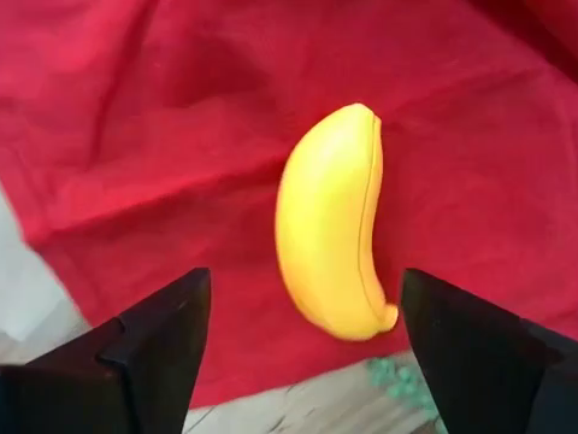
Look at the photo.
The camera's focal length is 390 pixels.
Give me the position of the banana, taking the gripper's closed fingertip point as the reference, in mm along the camera axes (x forward, y left, z up).
=> (21, -8, 36)
